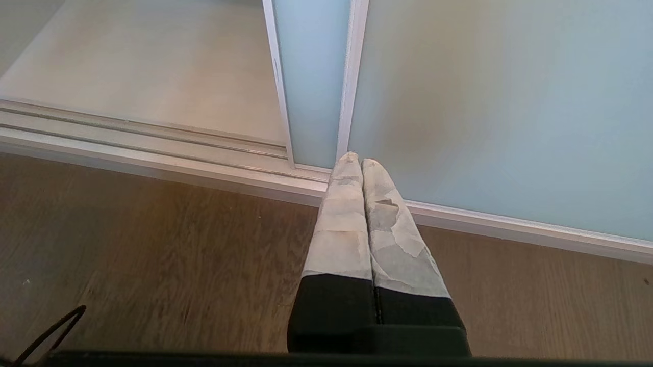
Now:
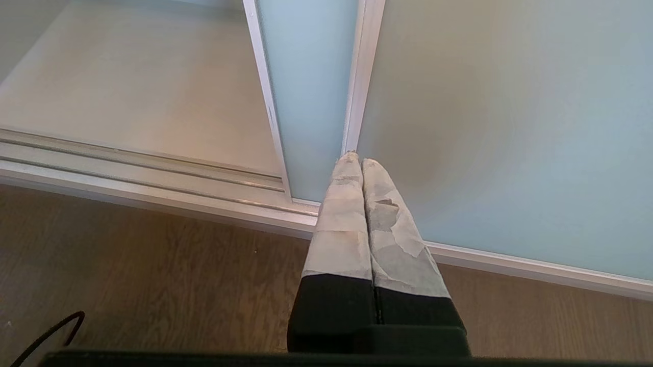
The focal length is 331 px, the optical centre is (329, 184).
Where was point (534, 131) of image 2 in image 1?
[515, 68]
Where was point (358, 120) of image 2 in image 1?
[358, 61]
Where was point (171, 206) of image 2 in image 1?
[179, 174]
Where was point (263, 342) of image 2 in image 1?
[267, 298]
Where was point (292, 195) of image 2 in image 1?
[295, 162]
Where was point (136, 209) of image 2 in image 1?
[146, 178]
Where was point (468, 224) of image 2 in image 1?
[461, 180]
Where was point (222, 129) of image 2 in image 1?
[228, 101]
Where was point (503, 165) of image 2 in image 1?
[490, 109]
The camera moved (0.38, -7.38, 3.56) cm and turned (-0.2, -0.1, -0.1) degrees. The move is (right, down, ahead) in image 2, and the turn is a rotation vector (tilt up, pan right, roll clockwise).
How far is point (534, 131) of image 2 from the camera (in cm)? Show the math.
In image 1: (515, 68)
Lens distortion: small
With the camera's turn undone = (515, 68) rotated by (0.2, 0.1, 0.1) degrees = (516, 67)
Parallax in y = 67 - 131 = -64 px
Pixels from centre = 67 - 184 = -117 px
Depth = (focal length * move down - pixels from centre * move ahead) / parallax = (331 * (-7.38) - (-117) * 3.56) / (-64) = (-2442.78 - (-416.52)) / (-64) = -2026.26 / (-64) = 31.7 cm
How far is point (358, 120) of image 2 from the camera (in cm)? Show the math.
In image 1: (358, 61)
Lens distortion: small
With the camera's turn undone = (358, 61) rotated by (0.2, 0.1, 0.1) degrees = (359, 60)
Parallax in y = 60 - 120 = -60 px
Pixels from centre = 60 - 184 = -124 px
Depth = (focal length * move down - pixels from centre * move ahead) / parallax = (331 * (-7.38) - (-124) * 3.56) / (-60) = (-2442.78 - (-441.44)) / (-60) = -2001.34 / (-60) = 33.4 cm
